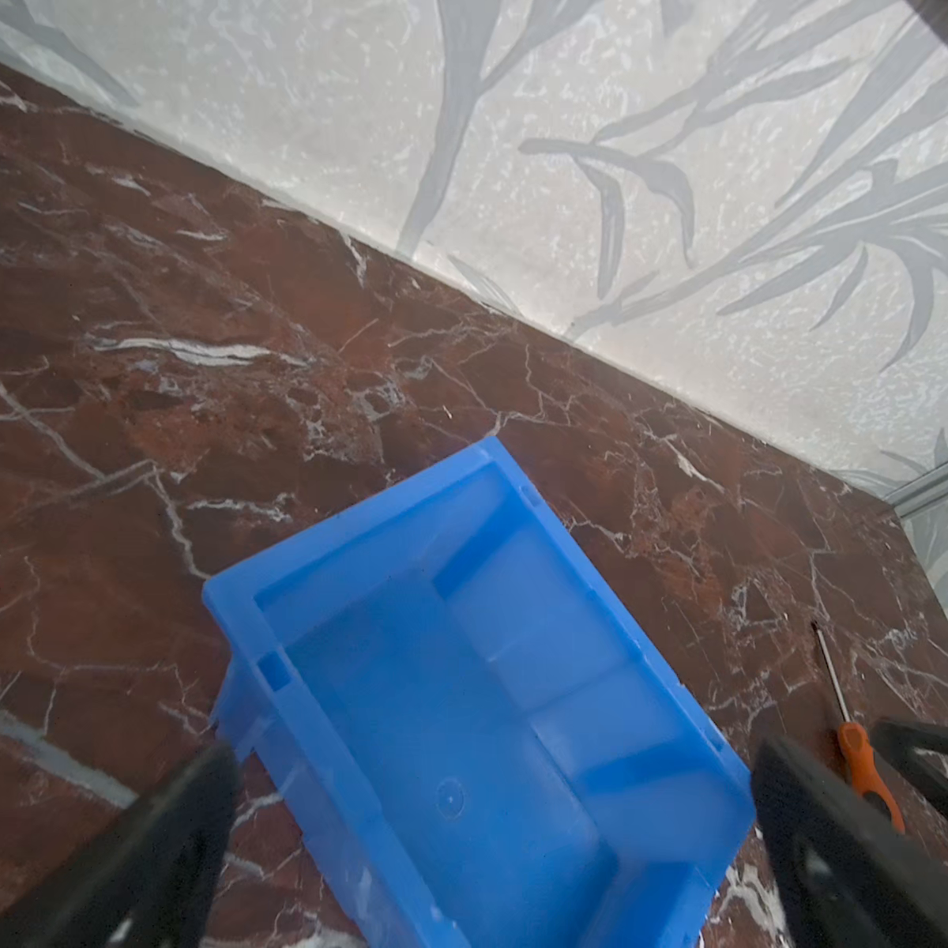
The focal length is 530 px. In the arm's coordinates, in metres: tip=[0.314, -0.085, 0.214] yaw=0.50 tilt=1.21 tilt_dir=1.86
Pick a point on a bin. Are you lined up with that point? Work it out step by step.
Bin: at (460, 739)
Where the gripper would land if it went straight down: (262, 877)
Offset right in the image ≈ 0.090 m
Offset up in the image ≈ 0.061 m
Image right, in the arm's axes = (cos(yaw), sin(yaw)) = (cos(0.50), sin(0.50)) = (0.878, 0.479)
Image up, in the arm's axes = (-sin(yaw), cos(yaw)) = (-0.479, 0.878)
Move = offset right × image right + offset up × image up = 0.090 × (0.878, 0.479) + 0.061 × (-0.479, 0.878) = (0.050, 0.097) m
Goal = tip + move = (0.314, -0.085) + (0.050, 0.097) = (0.364, 0.012) m
Length of the move = √(0.050² + 0.097²) = 0.109 m
Lined up (within 0.02 m)? 0.109 ≥ 0.02, so no
